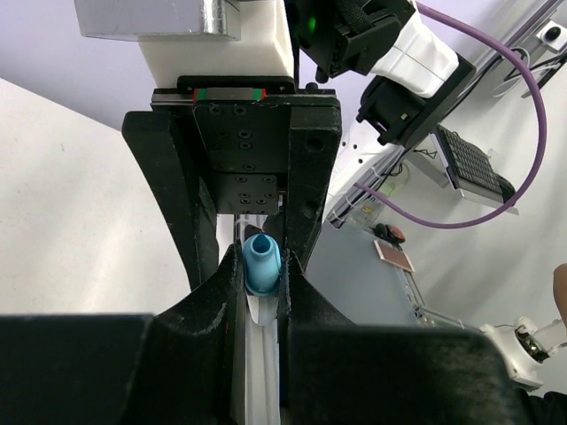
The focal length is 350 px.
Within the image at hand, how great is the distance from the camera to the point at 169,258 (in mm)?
564

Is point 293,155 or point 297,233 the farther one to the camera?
point 297,233

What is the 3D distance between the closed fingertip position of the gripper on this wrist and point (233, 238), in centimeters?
54.6

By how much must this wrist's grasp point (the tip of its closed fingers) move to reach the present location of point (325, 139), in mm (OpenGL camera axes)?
(23, 47, 15)

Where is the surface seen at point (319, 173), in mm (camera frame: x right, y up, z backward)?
(16, 17, -148)

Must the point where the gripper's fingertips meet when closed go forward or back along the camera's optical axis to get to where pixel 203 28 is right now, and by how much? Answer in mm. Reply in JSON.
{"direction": "back", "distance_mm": 55}

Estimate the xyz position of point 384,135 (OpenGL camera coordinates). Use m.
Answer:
(0.138, 0.107, -0.466)

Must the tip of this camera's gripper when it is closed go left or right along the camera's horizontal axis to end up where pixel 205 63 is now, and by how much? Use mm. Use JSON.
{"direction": "left", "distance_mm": 24}

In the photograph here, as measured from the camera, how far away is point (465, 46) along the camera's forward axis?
0.744m

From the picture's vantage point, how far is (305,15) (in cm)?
22.5

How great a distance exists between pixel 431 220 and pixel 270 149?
42.87 inches

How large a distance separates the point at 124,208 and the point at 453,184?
2.012 feet

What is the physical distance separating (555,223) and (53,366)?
1.482 m

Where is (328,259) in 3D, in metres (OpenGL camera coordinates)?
(0.110, -0.108, -0.835)

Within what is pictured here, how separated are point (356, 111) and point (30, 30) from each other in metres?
0.656

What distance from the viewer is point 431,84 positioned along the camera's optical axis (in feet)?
1.288

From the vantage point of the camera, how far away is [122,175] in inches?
24.99

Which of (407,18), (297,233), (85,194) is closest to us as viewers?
(297,233)

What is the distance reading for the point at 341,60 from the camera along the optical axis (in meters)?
0.233

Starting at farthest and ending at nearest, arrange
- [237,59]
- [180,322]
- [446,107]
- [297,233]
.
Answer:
[446,107] → [297,233] → [237,59] → [180,322]

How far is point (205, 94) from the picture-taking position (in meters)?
0.140

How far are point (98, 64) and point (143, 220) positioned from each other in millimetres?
338

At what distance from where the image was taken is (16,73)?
665 millimetres

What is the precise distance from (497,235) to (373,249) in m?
0.554

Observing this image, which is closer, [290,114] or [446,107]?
[290,114]

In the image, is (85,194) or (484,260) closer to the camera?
(85,194)

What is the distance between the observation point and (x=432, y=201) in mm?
1065
